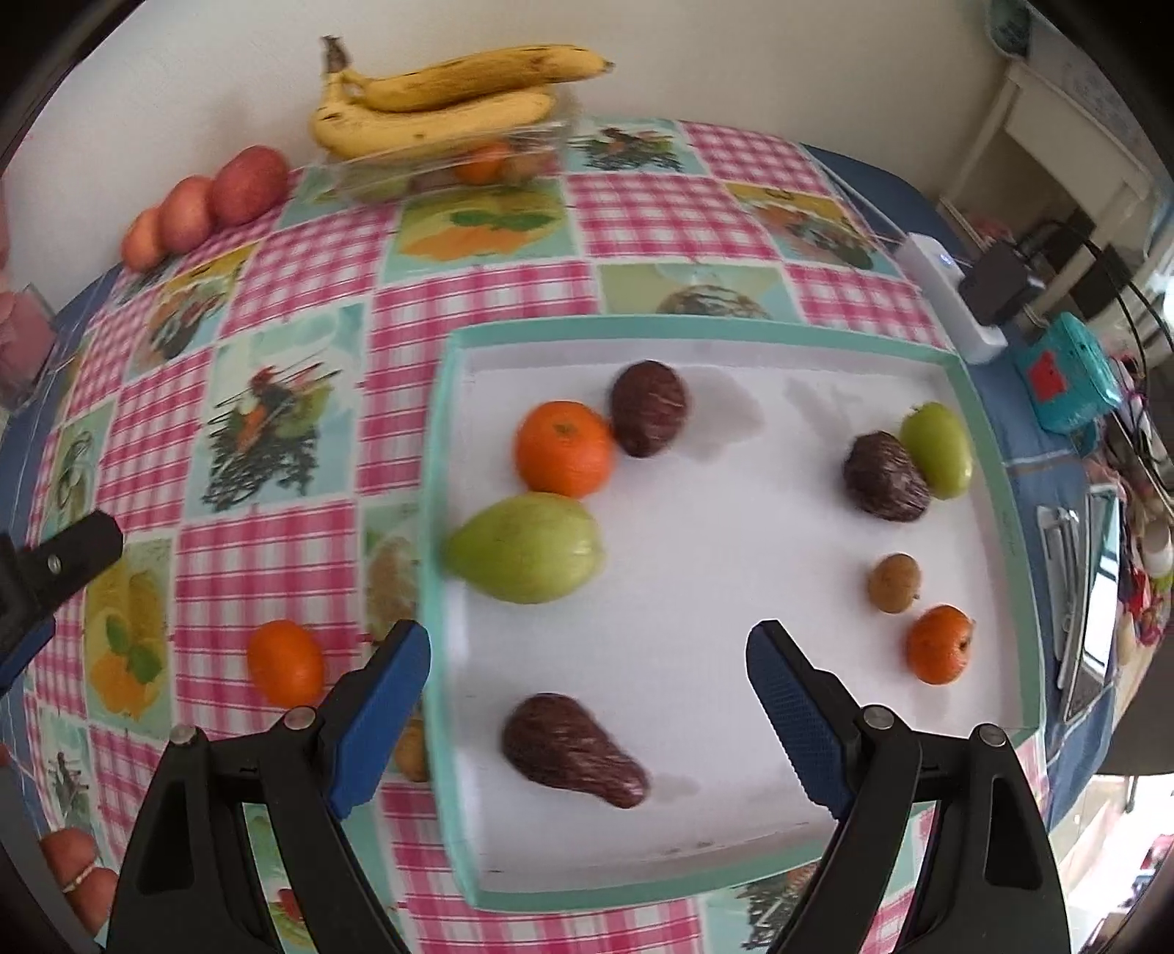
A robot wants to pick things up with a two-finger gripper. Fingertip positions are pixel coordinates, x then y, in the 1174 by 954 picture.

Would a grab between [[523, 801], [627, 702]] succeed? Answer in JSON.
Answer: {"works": true}

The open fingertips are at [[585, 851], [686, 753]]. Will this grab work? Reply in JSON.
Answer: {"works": false, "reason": "slips"}

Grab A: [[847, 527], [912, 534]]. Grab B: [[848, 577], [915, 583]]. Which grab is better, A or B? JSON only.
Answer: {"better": "B", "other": "misses"}

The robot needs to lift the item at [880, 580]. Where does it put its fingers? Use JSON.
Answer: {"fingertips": [[841, 580], [921, 590]]}

